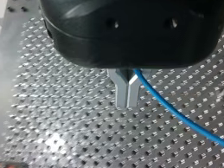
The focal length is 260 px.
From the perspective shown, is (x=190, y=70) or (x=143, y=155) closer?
(x=143, y=155)

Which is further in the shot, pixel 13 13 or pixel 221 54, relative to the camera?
pixel 13 13

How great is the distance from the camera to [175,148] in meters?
0.41

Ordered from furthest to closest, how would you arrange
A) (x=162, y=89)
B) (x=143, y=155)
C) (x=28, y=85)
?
(x=28, y=85) → (x=162, y=89) → (x=143, y=155)

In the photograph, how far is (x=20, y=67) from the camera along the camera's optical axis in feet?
1.61

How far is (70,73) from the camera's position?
475 millimetres

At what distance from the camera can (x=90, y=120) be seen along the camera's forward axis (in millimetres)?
439

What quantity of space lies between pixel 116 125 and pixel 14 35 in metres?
0.27

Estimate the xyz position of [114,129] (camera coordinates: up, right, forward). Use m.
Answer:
(-0.074, 0.004, 0.428)

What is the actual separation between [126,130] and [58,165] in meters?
0.12

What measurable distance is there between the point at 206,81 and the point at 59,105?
250 millimetres

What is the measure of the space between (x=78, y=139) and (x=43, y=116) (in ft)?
0.25

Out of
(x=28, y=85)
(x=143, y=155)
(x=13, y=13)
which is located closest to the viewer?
(x=143, y=155)

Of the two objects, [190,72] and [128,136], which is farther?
[190,72]

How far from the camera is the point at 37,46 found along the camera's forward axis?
0.51 m

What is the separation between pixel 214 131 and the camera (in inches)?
16.21

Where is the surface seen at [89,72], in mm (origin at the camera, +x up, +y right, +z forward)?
(21, -41, 472)

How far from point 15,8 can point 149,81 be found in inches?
12.57

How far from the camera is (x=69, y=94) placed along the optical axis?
18.08 inches

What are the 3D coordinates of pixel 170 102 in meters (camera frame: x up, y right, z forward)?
(-0.031, 0.097, 0.435)

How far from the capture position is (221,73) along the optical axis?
444 mm

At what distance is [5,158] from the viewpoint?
0.43 metres

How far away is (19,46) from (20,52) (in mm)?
14
